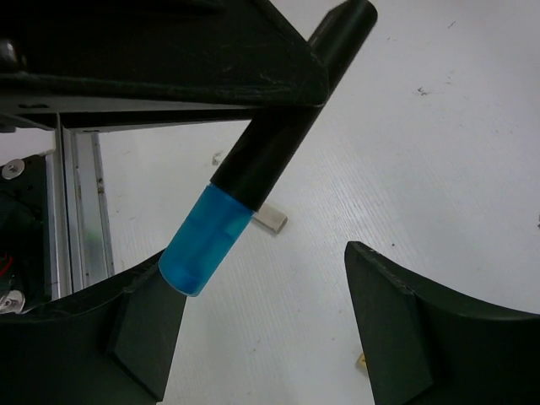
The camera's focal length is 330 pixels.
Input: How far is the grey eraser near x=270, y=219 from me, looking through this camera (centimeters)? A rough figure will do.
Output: 35
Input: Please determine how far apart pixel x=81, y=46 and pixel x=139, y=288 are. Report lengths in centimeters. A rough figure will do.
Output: 6
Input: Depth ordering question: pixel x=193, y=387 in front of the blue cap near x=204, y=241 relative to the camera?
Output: No
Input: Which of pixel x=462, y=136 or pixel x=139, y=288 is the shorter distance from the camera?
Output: pixel x=139, y=288
